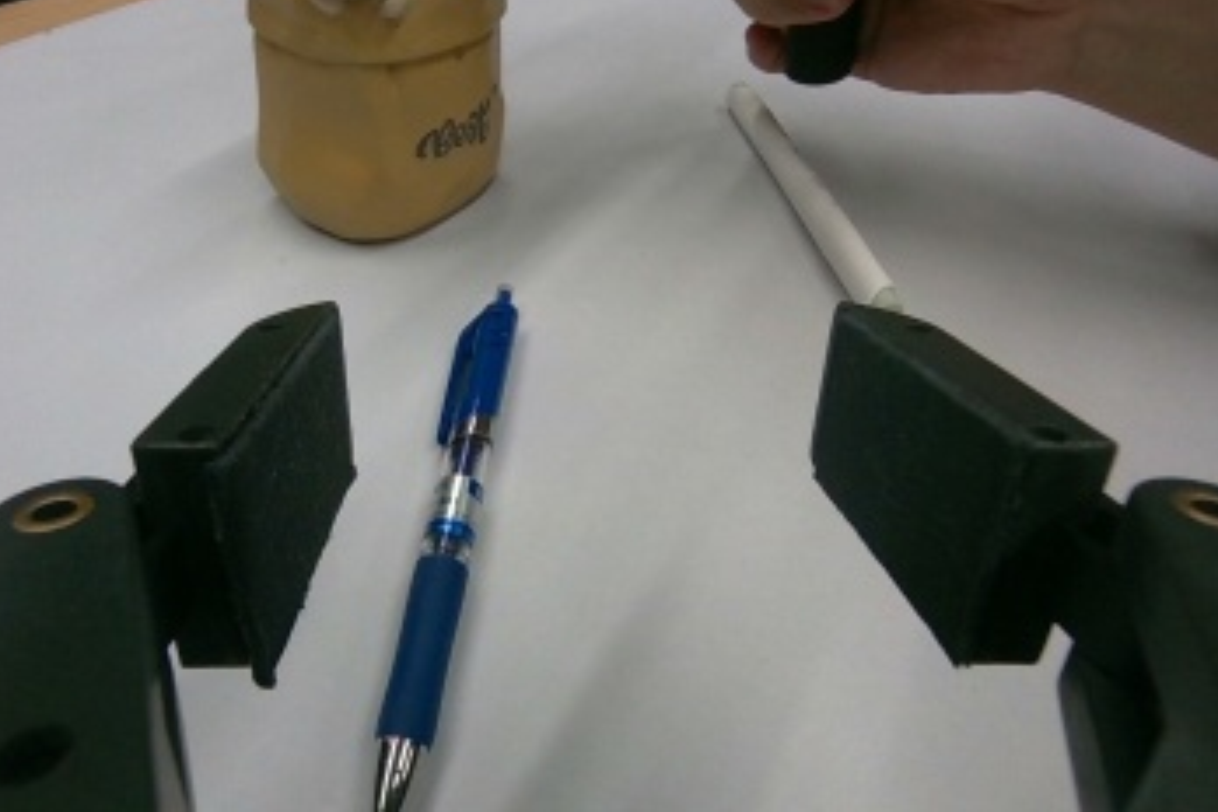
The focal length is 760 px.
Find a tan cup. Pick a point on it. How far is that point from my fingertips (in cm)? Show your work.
Where the fingertips would meet: pixel (599, 406), depth: about 11.2 cm
Tan cup: pixel (379, 113), depth: about 22.3 cm
Forward = object depth - fingertip depth = 22.3 - 11.2 = 11.1 cm
Right of the fingertips: about -5.5 cm
Down from the fingertips: about -8.4 cm
Straight-line distance = sqrt(forward^2 + right^2 + down^2) = sqrt(11.1^2 + (-5.5)^2 + (-8.4)^2) = 15.0 cm
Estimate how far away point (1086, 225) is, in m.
0.282
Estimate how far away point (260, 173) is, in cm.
28.2
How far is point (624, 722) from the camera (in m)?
0.152
